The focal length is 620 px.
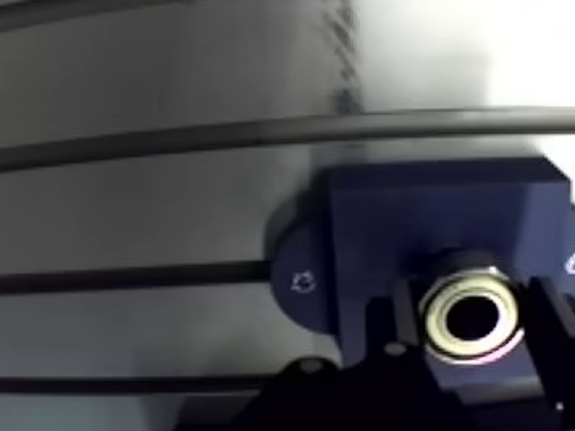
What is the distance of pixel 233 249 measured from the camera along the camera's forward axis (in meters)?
0.217

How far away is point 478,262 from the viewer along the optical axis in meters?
0.174

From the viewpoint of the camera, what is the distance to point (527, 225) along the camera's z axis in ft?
0.597

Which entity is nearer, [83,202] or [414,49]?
[414,49]

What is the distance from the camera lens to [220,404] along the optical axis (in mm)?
245

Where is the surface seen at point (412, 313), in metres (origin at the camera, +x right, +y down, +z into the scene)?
(0.031, 0.025, 0.152)

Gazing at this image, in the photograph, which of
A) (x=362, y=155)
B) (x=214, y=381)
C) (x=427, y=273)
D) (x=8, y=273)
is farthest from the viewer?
(x=214, y=381)

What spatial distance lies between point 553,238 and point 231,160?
0.351 ft

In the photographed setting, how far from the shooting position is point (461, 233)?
0.605 ft

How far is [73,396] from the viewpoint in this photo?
0.249 metres

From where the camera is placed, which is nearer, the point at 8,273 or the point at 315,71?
the point at 315,71

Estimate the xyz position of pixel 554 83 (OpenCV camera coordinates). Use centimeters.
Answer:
(8.7, -4.5, 18.7)

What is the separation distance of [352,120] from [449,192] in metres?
0.043

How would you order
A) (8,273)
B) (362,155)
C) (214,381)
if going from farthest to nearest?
1. (214,381)
2. (8,273)
3. (362,155)

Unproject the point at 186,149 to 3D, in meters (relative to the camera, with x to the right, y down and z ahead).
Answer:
(-0.034, -0.022, 0.208)

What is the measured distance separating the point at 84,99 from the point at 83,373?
0.374 feet

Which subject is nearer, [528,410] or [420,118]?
[420,118]

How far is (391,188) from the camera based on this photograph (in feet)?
0.599

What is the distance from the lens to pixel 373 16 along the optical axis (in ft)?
0.604

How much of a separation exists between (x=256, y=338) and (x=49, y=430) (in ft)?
0.374

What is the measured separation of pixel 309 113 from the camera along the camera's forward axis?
0.197 meters

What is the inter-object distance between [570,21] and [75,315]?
209mm

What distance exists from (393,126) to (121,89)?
0.090 metres
